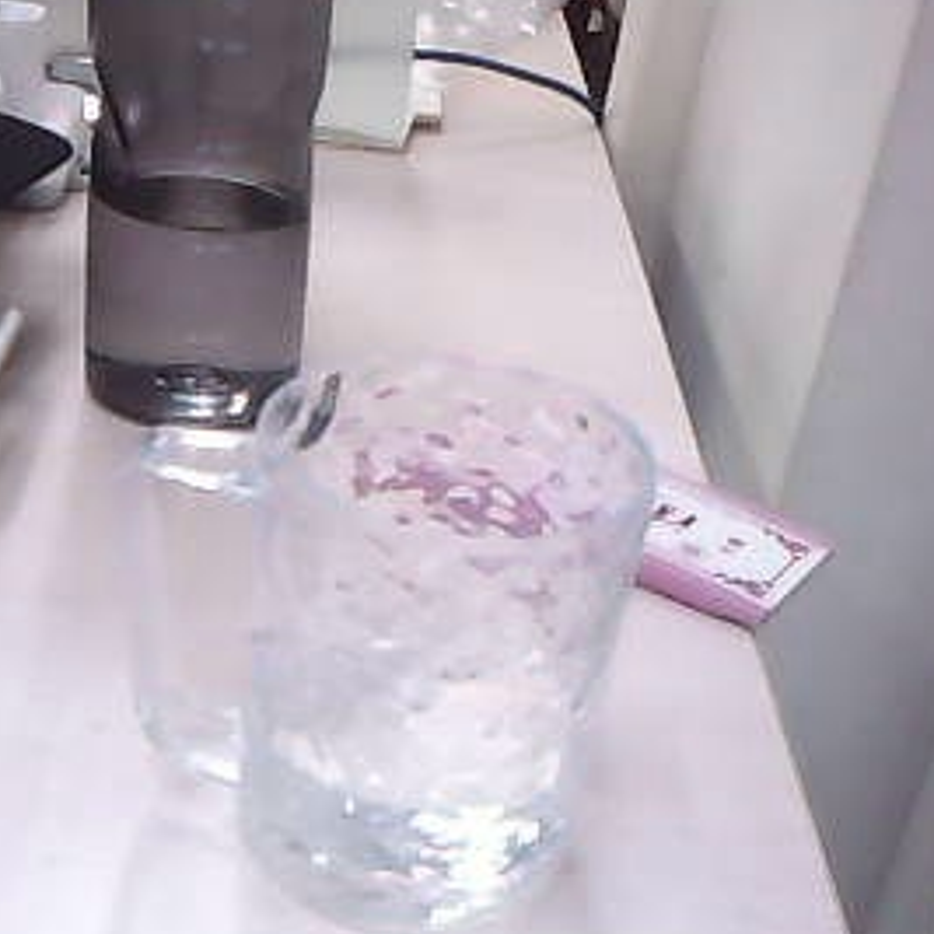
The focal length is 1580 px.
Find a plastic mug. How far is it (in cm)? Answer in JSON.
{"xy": [390, 575], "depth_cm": 28.1}
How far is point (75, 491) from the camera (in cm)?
46.6
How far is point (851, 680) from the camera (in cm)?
57.5
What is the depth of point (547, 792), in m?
0.327
